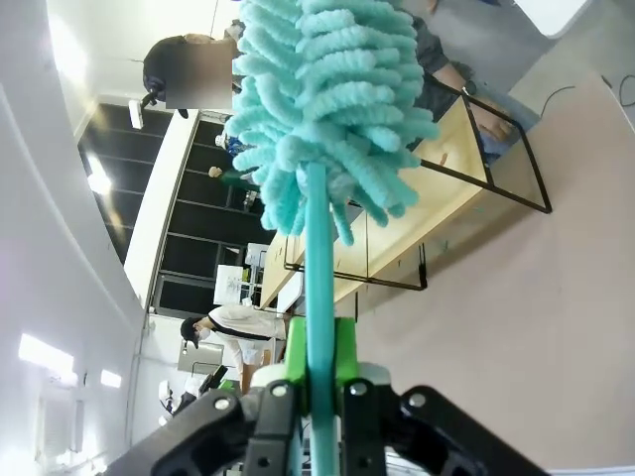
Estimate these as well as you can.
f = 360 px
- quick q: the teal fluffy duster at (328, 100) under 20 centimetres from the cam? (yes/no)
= Yes.
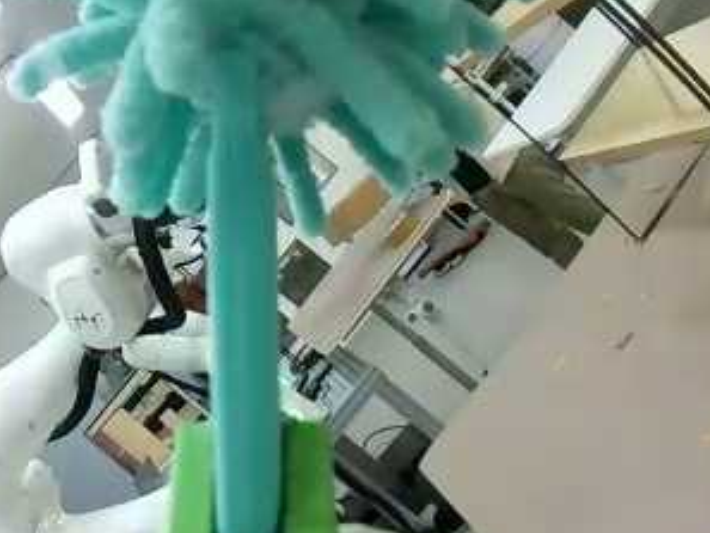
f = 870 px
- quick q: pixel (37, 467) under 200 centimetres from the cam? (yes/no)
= Yes.
